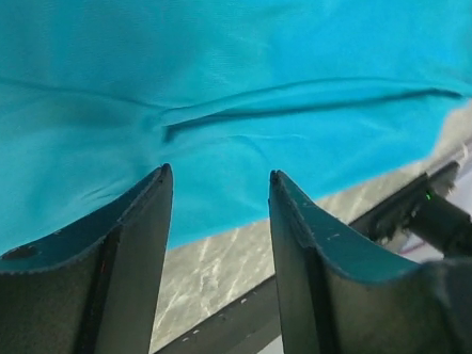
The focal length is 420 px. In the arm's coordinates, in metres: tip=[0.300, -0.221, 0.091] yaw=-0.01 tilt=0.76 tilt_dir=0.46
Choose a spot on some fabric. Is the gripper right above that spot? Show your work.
Fabric: at (104, 25)
Going straight down, the gripper lands at: (121, 98)
Gap right in the image ≈ -0.003 m
Gap up in the image ≈ 0.037 m
Image right, in the arm's axes = (cos(yaw), sin(yaw)) = (cos(-0.01), sin(-0.01)) = (1.000, -0.010)
Image up, in the arm's axes = (-sin(yaw), cos(yaw)) = (0.010, 1.000)
Move = gap right * image right + gap up * image up = -0.003 * (1.000, -0.010) + 0.037 * (0.010, 1.000) = (-0.003, 0.037) m
Target = tip + move = (0.300, -0.221) + (-0.003, 0.037) = (0.297, -0.184) m
Length of the move = sqrt((-0.003)^2 + 0.037^2) = 0.037 m
Lined up (within 0.02 m)? 0.037 >= 0.02, so no
